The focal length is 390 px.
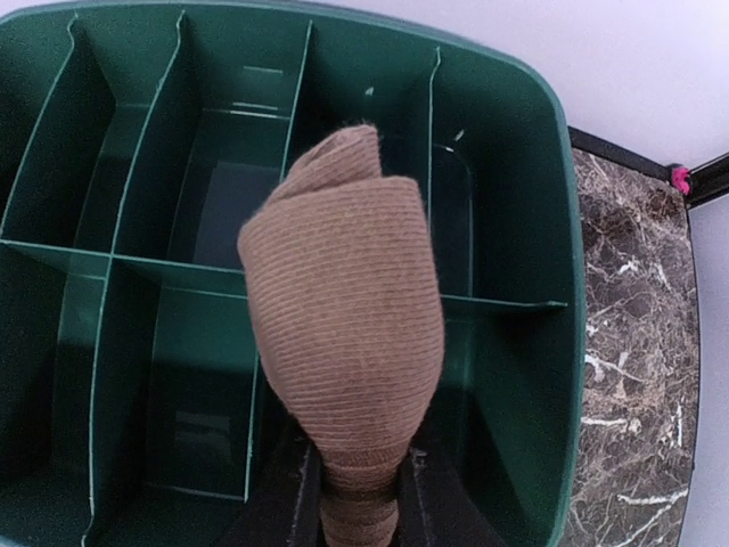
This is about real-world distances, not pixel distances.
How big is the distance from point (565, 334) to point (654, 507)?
255 mm

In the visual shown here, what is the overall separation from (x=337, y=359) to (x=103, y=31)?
0.642 ft

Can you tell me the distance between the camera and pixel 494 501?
0.16 m

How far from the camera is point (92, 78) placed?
0.16 metres

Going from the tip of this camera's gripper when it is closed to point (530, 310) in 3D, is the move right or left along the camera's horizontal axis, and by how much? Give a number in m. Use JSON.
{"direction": "right", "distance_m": 0.078}

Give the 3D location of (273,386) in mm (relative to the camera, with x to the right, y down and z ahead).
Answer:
(-15, 21, 69)

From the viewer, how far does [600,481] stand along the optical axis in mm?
216

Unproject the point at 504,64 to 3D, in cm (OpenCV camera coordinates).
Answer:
(7.2, -10.0, 15.8)

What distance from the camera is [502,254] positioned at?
196 mm

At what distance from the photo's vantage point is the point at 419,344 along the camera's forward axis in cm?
6.3

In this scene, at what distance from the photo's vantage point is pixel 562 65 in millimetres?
223

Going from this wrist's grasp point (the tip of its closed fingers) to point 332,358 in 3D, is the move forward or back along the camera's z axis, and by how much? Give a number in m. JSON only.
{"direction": "back", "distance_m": 0.019}

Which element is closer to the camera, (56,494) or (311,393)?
(311,393)

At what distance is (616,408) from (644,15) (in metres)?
0.27

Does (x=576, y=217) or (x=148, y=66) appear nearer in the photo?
(x=576, y=217)

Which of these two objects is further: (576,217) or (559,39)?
(559,39)

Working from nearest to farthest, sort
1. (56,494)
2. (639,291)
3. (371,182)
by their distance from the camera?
(371,182) → (56,494) → (639,291)

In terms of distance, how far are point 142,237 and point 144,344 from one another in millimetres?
53

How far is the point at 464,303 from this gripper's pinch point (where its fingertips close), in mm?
93

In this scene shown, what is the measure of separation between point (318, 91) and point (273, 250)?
156mm

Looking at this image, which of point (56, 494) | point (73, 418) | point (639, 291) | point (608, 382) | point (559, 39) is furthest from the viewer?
point (639, 291)

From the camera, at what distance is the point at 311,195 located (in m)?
0.06

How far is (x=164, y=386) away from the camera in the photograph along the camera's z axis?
0.18 metres

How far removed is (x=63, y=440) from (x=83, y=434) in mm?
15

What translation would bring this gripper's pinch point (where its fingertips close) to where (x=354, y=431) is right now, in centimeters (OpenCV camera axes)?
(-0.1, -0.4, -1.9)

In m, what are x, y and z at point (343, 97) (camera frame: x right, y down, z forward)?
(-0.005, -0.094, 0.193)

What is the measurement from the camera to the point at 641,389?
0.24 metres
